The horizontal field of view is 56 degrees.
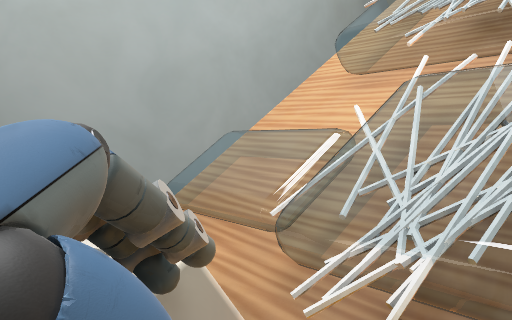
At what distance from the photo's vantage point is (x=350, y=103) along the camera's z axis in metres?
0.804

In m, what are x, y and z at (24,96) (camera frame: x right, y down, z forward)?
(-0.813, -0.223, 1.700)

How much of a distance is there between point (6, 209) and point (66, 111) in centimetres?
179.9

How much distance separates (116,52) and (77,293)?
1901mm

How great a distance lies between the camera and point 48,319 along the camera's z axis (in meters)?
0.105

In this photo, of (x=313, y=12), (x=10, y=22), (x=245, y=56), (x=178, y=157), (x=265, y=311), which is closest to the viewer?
(x=265, y=311)

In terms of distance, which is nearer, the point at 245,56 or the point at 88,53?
the point at 88,53

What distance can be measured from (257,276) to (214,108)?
166.8 centimetres

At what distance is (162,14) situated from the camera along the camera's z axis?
1.993 m

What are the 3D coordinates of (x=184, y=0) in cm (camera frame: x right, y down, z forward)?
(-30.3, -67.6, 204.9)

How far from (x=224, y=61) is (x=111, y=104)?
22.09 inches

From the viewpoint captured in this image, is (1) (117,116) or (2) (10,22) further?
(1) (117,116)

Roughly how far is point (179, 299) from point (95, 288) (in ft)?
0.972

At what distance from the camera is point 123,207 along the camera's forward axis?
217mm

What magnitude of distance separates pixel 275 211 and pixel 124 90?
153.7 cm

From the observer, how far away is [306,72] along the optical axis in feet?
8.084

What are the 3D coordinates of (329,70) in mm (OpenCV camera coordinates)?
(152, -185, 1001)

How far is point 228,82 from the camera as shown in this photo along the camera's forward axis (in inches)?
86.30

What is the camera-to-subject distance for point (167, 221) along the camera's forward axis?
251 mm

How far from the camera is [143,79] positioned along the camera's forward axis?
195.5cm

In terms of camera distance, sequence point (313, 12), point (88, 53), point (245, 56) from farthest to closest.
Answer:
point (313, 12) → point (245, 56) → point (88, 53)

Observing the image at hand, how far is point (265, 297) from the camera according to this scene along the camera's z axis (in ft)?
1.634

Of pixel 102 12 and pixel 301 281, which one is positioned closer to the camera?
pixel 301 281
